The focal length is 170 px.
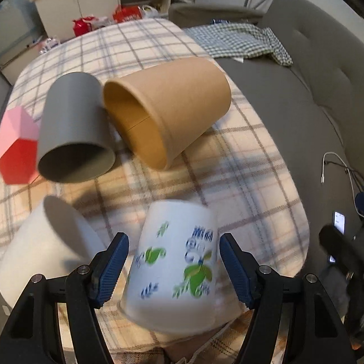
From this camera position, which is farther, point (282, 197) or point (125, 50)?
point (125, 50)

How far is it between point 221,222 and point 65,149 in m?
0.17

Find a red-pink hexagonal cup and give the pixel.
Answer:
(16, 148)

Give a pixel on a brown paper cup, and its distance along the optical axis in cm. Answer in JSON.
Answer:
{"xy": [166, 109], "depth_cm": 9.9}

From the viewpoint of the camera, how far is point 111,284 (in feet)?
0.24

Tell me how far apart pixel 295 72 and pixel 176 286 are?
3.185 feet

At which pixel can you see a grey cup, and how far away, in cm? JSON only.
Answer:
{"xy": [74, 132], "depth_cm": 10.1}

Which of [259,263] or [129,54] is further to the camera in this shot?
[129,54]

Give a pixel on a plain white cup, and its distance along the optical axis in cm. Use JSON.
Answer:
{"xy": [46, 246], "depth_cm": 7.4}

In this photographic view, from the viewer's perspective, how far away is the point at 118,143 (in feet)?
0.56

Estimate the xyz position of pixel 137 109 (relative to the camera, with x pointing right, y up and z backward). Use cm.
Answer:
(-4.5, 7.6, -16.3)

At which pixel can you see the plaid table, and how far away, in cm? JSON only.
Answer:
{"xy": [236, 179], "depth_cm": 17.2}

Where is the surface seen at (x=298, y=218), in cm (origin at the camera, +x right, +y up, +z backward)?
(13.8, -4.0, -16.7)

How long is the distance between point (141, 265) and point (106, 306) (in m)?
0.09

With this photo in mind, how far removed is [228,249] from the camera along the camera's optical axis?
9.7 cm

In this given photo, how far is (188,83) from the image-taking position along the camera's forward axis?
109mm

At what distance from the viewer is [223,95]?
13.3 centimetres

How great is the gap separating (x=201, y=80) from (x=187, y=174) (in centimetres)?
8.9

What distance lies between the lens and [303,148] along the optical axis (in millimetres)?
449

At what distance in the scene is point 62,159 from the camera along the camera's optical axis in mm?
140

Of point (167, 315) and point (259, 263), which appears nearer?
point (167, 315)

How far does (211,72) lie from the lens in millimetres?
122
